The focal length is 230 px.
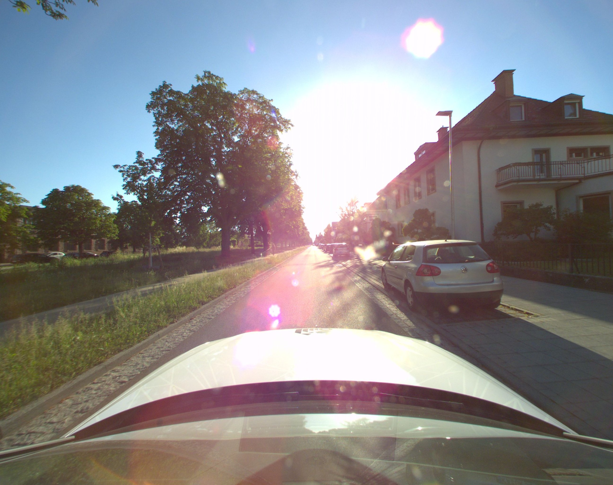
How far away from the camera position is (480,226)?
14.2 meters

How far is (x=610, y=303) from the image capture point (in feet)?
14.3

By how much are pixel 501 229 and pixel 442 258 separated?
10.5 metres

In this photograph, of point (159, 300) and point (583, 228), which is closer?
point (159, 300)

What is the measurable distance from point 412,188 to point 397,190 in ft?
12.4

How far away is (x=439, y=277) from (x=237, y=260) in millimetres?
18398

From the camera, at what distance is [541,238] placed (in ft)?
39.4

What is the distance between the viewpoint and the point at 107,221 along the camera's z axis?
3487 centimetres

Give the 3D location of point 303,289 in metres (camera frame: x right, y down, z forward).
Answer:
(-0.24, 1.54, 7.37)

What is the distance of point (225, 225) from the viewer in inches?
875

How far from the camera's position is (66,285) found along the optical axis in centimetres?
742

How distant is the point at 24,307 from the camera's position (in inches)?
209

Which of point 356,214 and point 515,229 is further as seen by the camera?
point 356,214

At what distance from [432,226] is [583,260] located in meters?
9.09

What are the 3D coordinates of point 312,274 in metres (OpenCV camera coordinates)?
(0.09, 1.60, 11.02)

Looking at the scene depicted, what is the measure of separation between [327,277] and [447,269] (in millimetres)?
6020

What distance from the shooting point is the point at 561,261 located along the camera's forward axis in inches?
402

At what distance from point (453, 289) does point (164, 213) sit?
19.4 m

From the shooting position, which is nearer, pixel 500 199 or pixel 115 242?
pixel 500 199

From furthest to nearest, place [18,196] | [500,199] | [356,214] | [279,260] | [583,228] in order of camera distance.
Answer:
[356,214], [18,196], [279,260], [500,199], [583,228]

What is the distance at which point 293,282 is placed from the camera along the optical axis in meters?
8.86

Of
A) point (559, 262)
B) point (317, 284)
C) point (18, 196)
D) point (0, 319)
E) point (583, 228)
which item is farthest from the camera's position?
point (18, 196)

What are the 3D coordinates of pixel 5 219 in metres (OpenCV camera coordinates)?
(-30.46, -2.09, 22.90)
